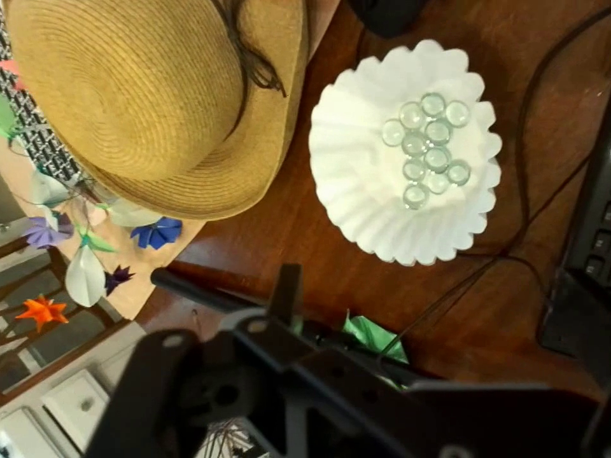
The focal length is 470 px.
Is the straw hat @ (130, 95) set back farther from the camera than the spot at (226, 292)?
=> no
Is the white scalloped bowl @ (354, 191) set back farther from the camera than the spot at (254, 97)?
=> no
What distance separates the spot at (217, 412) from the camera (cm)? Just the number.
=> 11.5
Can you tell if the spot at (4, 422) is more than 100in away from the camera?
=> no
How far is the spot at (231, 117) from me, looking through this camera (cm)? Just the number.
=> 40.3
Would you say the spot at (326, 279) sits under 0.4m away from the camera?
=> no
